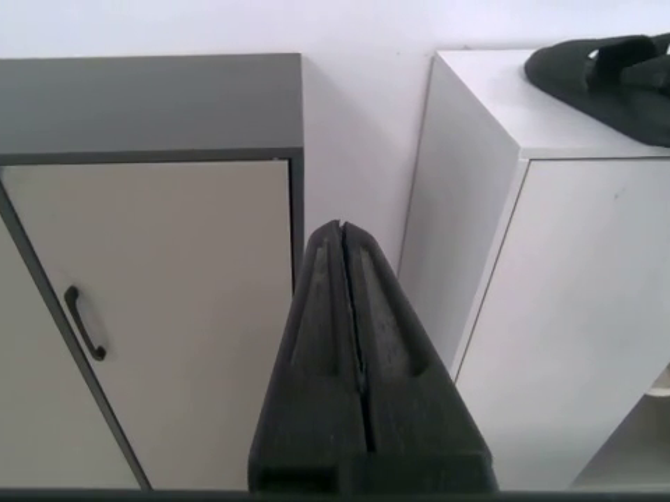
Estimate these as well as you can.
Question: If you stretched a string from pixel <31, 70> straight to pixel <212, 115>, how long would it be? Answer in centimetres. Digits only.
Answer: 25.6

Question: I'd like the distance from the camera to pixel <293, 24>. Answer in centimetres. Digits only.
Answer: 51.0

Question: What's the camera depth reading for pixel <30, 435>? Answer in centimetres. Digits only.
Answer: 55.8

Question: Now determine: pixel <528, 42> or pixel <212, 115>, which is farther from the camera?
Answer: pixel <528, 42>

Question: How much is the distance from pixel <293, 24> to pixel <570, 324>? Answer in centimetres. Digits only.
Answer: 43.9

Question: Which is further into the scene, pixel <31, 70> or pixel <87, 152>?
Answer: pixel <31, 70>

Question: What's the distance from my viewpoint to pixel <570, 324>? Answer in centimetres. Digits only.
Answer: 48.6

